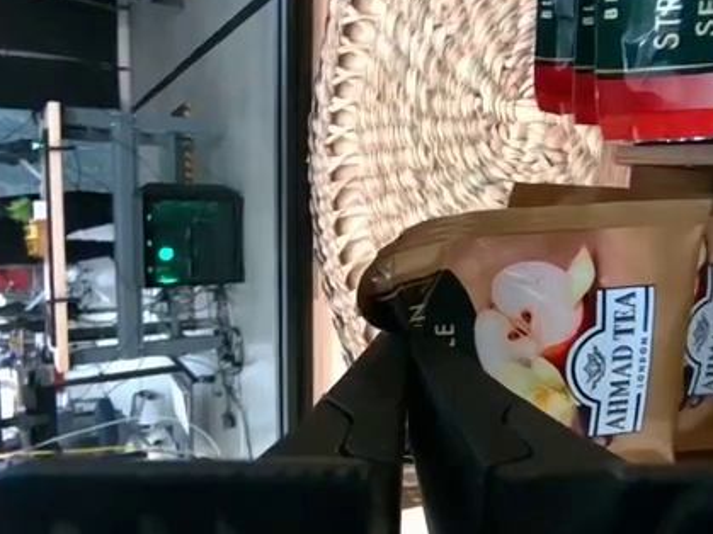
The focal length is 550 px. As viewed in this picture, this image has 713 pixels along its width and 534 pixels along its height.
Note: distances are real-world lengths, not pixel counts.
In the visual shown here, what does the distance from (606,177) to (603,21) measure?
44mm

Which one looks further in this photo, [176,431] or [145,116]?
[176,431]

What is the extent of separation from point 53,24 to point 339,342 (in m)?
3.996

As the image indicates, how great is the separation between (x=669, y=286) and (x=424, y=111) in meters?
0.174

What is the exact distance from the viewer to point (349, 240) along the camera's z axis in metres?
0.323

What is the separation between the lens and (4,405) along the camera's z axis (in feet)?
8.665

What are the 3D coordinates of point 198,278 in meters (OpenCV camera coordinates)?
(-0.715, 0.049, 2.497)

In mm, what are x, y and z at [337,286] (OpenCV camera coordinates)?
(-11, 12, 336)

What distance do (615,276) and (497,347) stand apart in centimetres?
2.6

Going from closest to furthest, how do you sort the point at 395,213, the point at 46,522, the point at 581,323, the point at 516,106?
the point at 46,522
the point at 581,323
the point at 516,106
the point at 395,213

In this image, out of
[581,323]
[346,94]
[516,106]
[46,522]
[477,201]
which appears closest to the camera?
[46,522]

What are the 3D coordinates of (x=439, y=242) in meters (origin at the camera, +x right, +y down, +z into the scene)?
(0.015, -0.004, 0.096)

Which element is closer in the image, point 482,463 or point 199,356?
point 482,463

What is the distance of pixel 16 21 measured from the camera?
11.047ft

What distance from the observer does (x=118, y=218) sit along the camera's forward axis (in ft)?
7.943

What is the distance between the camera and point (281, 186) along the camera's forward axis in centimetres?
36.8

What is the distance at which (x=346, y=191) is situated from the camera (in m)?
0.325

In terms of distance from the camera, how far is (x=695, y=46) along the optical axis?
9.3 centimetres

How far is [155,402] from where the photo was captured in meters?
3.297

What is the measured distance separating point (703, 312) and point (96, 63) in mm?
4176

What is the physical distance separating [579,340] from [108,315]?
2847mm

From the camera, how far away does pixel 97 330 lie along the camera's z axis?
8.640 ft

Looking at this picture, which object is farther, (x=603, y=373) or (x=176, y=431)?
(x=176, y=431)
